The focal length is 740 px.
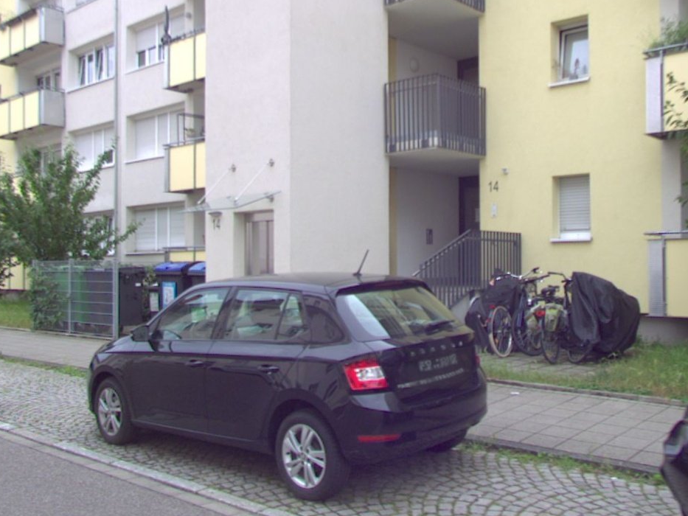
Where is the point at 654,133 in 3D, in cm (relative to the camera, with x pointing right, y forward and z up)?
(517, 1211, 201)

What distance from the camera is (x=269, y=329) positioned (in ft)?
18.8

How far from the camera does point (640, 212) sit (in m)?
12.3

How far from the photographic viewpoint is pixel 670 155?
1192cm

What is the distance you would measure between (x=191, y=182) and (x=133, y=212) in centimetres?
463

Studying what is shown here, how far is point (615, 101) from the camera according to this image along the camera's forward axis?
41.1 feet

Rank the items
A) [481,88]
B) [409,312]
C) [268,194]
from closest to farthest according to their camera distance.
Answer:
1. [409,312]
2. [268,194]
3. [481,88]

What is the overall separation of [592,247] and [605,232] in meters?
0.35

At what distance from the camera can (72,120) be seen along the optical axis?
992 inches

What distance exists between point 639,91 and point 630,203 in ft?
5.98

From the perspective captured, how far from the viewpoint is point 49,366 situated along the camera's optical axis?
11.0 meters

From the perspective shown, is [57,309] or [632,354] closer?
[632,354]

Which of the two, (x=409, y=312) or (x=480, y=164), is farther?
(x=480, y=164)

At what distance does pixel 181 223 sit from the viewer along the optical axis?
21472 millimetres

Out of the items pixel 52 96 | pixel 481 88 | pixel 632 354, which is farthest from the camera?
pixel 52 96

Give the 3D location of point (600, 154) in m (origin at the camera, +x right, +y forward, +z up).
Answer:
(4.47, 12.71, 1.75)

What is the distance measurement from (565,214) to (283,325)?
942 centimetres

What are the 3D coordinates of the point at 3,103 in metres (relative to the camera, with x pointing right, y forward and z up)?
(-12.41, 27.05, 5.50)

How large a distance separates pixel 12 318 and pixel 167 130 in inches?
289

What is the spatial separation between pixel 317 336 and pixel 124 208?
18.2 m

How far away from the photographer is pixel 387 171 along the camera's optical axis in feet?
45.7

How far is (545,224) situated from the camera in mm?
13403

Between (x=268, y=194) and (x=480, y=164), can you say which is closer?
(x=268, y=194)
